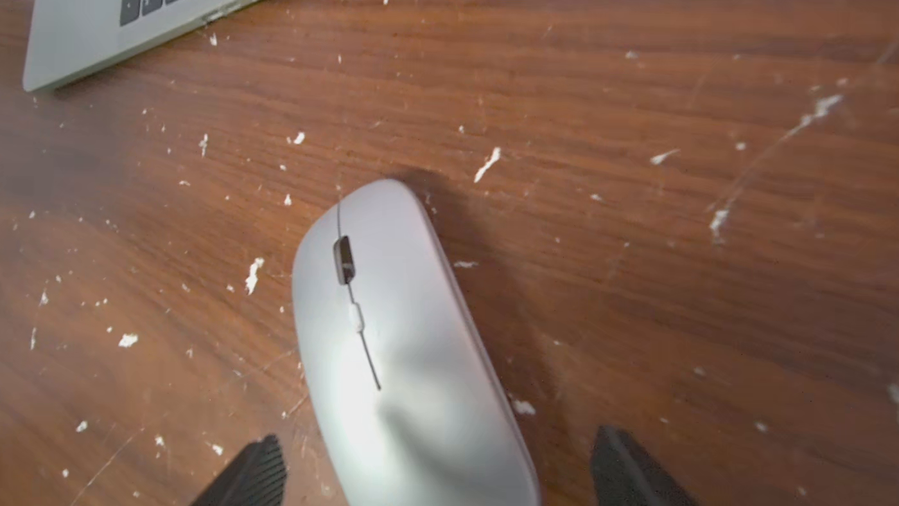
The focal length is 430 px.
Moving straight along its axis, the tool tip reaches the level of the mouse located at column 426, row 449 after 0.5 in.
